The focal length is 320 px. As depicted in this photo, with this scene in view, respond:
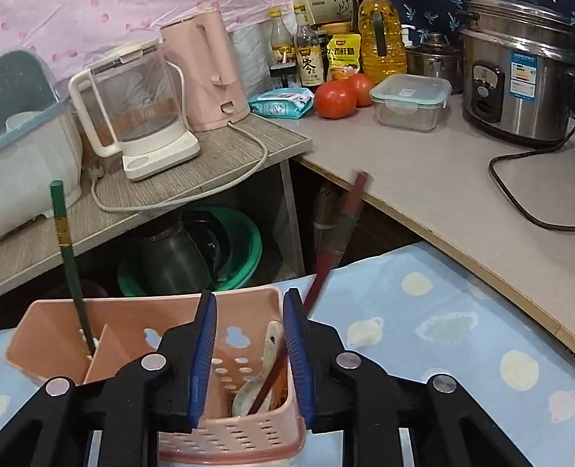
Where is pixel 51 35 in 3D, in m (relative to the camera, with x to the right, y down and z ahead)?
(-0.507, -0.440, 0.460)

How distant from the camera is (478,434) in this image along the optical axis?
0.169 feet

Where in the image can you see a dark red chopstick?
(343, 215)

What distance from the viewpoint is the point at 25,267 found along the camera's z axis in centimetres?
35.7

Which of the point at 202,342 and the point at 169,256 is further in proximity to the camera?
the point at 169,256

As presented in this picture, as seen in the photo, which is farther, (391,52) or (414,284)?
(391,52)

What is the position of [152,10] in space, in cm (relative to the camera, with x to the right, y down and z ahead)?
(-30.4, -53.0, 57.5)

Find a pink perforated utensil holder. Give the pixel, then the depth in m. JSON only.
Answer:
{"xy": [236, 438], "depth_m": 0.177}

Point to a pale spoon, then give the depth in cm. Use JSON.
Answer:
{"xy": [247, 391], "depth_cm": 22.8}

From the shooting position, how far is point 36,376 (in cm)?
13.4

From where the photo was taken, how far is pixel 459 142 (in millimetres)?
499

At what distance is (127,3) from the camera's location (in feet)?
1.733

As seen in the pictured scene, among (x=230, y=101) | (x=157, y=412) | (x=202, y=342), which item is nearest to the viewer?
(x=157, y=412)

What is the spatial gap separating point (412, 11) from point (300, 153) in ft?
2.311

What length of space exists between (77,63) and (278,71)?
0.501m

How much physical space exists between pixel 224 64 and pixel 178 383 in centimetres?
58.0

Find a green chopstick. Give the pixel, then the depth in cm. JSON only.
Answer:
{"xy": [66, 246], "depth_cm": 15.0}

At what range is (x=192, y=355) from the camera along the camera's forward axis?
8.1 cm

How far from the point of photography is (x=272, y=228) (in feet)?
2.434

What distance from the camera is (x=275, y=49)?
2.615 feet

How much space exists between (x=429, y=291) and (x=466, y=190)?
0.168 meters

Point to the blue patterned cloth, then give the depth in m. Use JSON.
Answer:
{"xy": [427, 340], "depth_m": 0.280}
